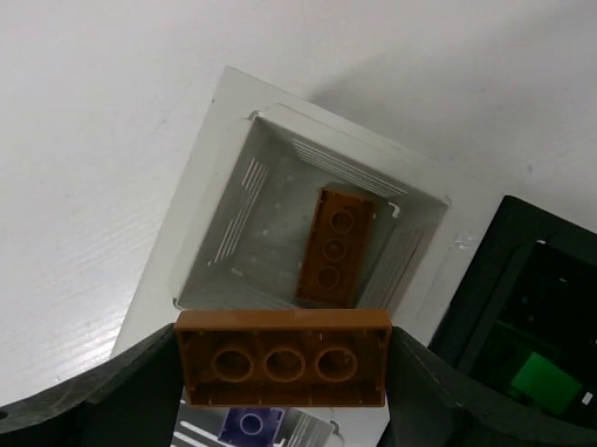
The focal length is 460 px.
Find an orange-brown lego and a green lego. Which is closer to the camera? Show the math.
Orange-brown lego: at (282, 357), depth ≈ 13.8 cm
Green lego: at (541, 382), depth ≈ 21.6 cm
Compare the depths: 13.8 < 21.6
Closer to the camera: orange-brown lego
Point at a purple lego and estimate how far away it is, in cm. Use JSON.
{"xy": [253, 426], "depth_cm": 26.5}
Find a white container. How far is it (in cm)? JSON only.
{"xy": [210, 152], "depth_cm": 16.0}
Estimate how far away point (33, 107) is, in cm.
29.1
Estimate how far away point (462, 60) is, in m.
0.273
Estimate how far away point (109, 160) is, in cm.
29.3
